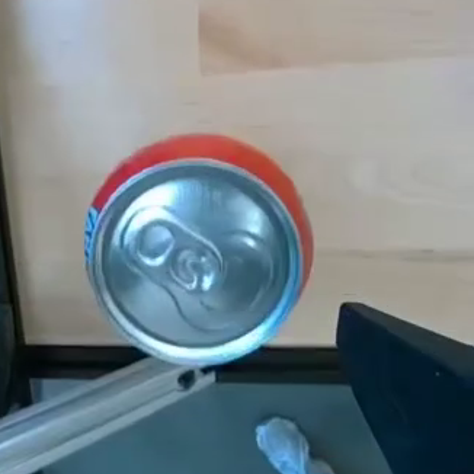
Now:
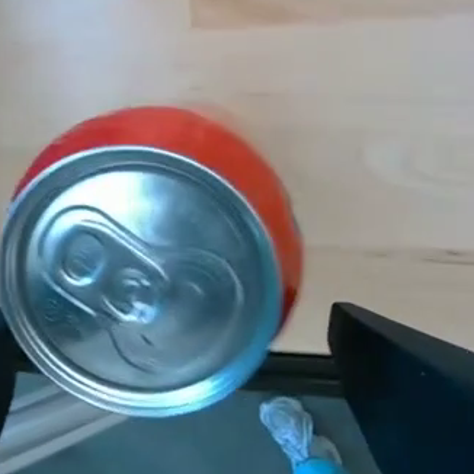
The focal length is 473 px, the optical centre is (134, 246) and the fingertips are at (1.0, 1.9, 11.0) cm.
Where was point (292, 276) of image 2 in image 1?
[307, 257]
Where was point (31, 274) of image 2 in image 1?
[113, 259]
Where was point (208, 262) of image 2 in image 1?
[249, 244]
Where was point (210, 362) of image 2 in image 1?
[249, 322]
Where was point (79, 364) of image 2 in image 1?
[148, 328]
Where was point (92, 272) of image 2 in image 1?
[162, 255]
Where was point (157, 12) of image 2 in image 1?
[171, 61]
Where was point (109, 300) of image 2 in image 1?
[176, 274]
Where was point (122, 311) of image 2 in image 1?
[186, 283]
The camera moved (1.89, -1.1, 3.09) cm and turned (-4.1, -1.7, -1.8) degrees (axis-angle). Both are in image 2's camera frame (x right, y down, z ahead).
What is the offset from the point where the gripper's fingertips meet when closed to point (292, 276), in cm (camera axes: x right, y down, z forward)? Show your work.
In image 1: (307, 257)
Lens distortion: small
With the camera's turn undone = (307, 257) rotated by (4.1, 1.7, 1.8) degrees = (323, 229)
Shift in y = 229 - 276 = -47 px
Pixels from centre = 229 - 246 = -17 px
Depth = (focal length * move down - pixels from centre * move ahead) / shift = (473 * (-1.1) - (-17) * 3.09) / (-47) = (-520.3 - (-52.53)) / (-47) = -467.77 / (-47) = 10.0 cm
Right of the camera = (x - centre x) * depth / focal length = (292 - 134) * 10.0 / 473 = 3.3 cm
Down from the camera = (y - centre y) * depth / focal length = (276 - 246) * 10.0 / 473 = 0.6 cm
From the fingertips = (right, down, depth) - fingertips = (3.3, 0.6, 10.0) - (1.0, 1.9, 11.0) = (2.3, -1.3, -1.0) cm
Would the fingertips close on that exact spot? maybe
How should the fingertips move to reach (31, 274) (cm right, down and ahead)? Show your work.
In image 1: (113, 259)
Lens distortion: small
With the camera's turn undone = (113, 259) rotated by (4.1, 1.7, 1.8) degrees = (127, 225)
Shift in x = 127 - 31 = 96 px
Pixels from centre = 127 - 134 = -7 px
Depth = (focal length * move right - pixels from centre * move ahead) / shift = (473 * 1.89 - (-7) * 3.09) / 96 = (893.97 - (-21.63)) / 96 = 915.6 / 96 = 9.5 cm
Right of the camera = (x - centre x) * depth / focal length = (31 - 134) * 9.5 / 473 = -2.1 cm
Down from the camera = (y - centre y) * depth / focal length = (274 - 246) * 9.5 / 473 = 0.6 cm
From the fingertips = (right, down, depth) - fingertips = (-2.1, 0.6, 9.5) - (1.0, 1.9, 11.0) = (-3.1, -1.3, -1.5) cm
Would the fingertips close on that exact spot? maybe
